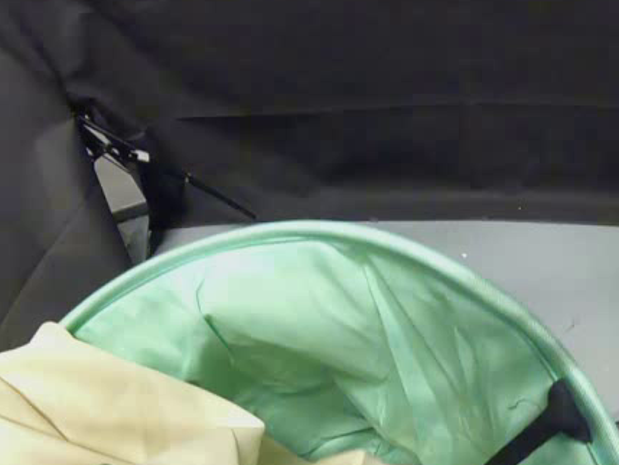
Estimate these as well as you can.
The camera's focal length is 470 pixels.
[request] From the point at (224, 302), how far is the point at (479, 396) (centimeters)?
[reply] 17
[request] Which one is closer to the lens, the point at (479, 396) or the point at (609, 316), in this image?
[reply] point at (479, 396)
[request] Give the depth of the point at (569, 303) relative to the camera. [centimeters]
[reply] 72
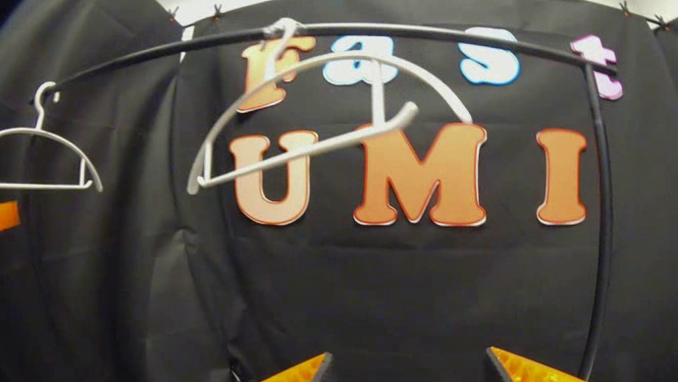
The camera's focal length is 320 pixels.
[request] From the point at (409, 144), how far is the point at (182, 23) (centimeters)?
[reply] 134
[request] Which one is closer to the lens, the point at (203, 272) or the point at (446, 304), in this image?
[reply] point at (446, 304)
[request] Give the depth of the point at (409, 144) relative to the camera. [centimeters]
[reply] 88
